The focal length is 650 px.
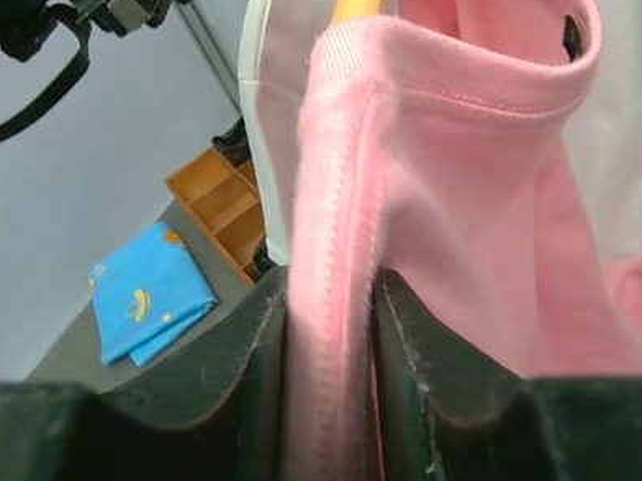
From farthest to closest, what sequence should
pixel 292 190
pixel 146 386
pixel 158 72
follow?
1. pixel 158 72
2. pixel 292 190
3. pixel 146 386

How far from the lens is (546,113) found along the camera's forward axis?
175 millimetres

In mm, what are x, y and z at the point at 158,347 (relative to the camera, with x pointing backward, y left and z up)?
(-803, 199, -131)

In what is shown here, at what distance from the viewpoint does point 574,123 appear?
1.568 feet

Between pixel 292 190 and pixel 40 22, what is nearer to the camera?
pixel 40 22

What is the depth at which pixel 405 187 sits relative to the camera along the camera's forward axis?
14.0cm

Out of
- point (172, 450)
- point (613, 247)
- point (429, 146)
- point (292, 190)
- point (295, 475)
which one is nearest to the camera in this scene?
point (172, 450)

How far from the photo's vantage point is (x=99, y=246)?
3.216 ft

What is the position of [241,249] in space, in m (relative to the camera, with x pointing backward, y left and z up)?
(-0.846, 0.103, -0.011)

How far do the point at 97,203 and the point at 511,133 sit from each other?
87.8 cm

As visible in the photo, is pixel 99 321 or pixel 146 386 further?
pixel 99 321

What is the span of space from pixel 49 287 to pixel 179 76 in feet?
1.243

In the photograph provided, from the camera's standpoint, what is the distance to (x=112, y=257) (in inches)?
36.40

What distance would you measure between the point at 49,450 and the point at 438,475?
3.9cm

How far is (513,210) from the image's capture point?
0.211 metres

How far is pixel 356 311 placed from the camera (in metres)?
0.120

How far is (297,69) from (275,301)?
0.837ft

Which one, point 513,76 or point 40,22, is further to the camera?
point 40,22

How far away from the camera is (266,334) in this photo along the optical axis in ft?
0.339

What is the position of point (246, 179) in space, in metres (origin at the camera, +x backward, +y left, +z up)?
(-0.893, 0.103, 0.086)

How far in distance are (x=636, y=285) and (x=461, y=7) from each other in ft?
1.319

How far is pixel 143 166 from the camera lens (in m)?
1.010

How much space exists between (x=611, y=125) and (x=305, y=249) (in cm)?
43.2
